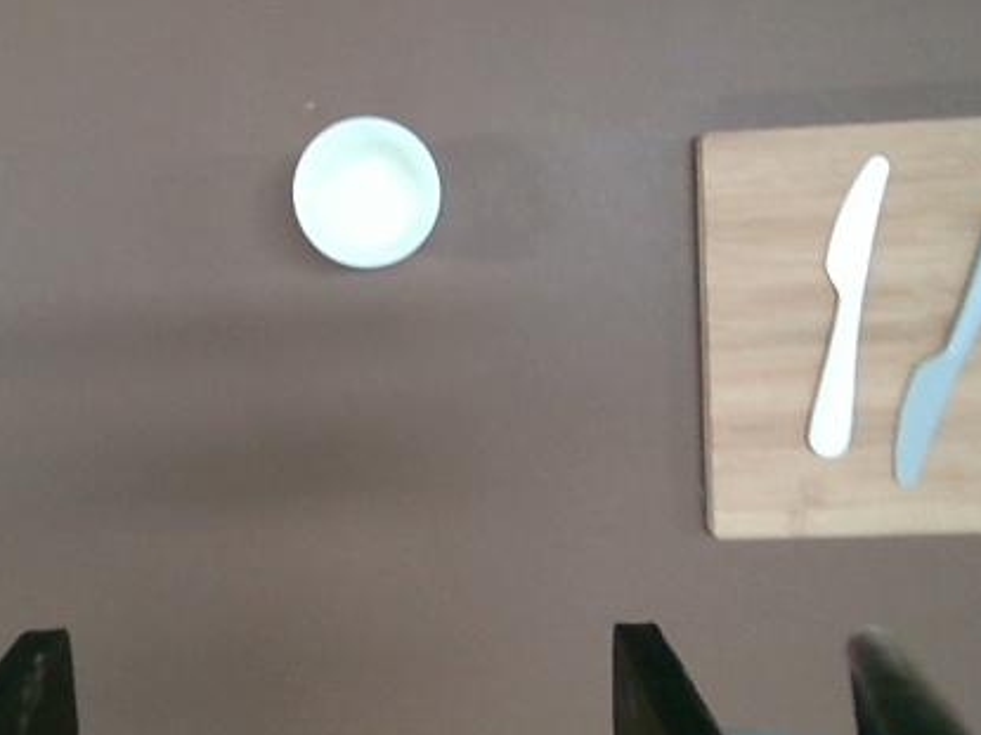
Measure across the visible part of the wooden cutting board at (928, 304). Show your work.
True span: about 23.7 cm
Edge pixels: (924, 122), (934, 531)
Span in the image = sqrt((934 - 924)^2 + (531 - 122)^2) = 409 px
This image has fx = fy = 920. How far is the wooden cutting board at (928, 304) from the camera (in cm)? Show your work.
Distance = focal length * true span / span in the image = 920 * 23.7 / 409 = 53.3 cm
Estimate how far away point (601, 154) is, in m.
0.542
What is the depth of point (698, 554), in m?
0.552
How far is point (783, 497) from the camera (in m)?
0.536
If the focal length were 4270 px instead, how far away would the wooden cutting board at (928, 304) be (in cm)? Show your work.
Distance = focal length * true span / span in the image = 4270 * 23.7 / 409 = 247.4 cm
